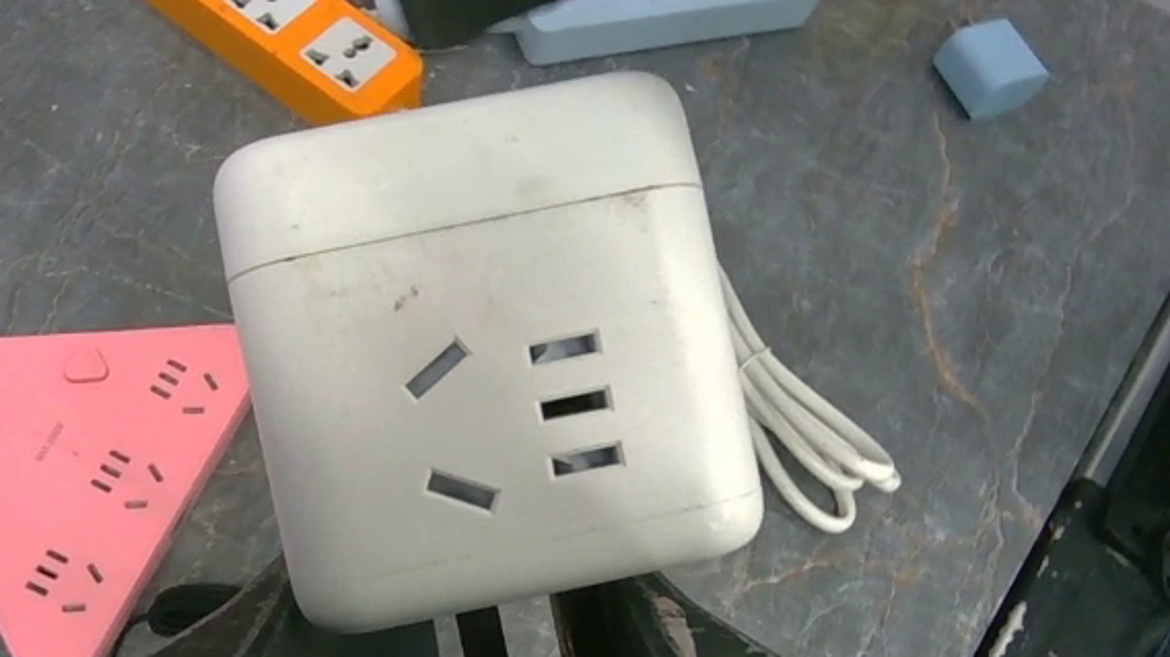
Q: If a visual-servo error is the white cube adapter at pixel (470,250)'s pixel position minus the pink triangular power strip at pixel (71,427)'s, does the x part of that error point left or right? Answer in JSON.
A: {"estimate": "right"}
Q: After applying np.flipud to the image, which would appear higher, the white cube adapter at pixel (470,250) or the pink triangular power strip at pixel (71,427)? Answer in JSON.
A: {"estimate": "the pink triangular power strip"}
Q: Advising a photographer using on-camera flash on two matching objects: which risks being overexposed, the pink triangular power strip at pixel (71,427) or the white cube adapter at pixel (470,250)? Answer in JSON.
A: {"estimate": "the white cube adapter"}
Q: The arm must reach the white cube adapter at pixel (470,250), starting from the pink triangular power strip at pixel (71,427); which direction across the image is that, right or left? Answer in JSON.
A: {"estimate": "right"}
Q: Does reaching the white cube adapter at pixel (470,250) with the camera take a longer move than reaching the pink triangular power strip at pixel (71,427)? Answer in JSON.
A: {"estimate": "no"}
